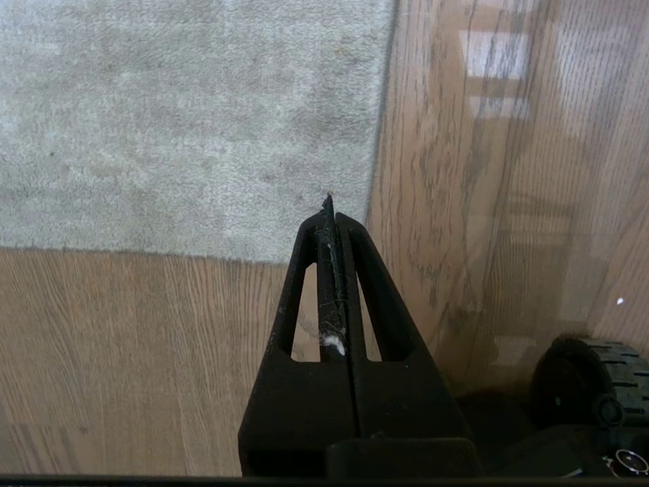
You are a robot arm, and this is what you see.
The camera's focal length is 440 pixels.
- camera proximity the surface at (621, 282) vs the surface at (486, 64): The surface at (486, 64)
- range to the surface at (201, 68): 41.1 cm
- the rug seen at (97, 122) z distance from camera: 42.8 cm
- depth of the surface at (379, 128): 44.6 cm
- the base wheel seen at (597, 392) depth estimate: 46.2 cm
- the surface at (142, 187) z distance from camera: 45.4 cm
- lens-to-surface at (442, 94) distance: 44.0 cm
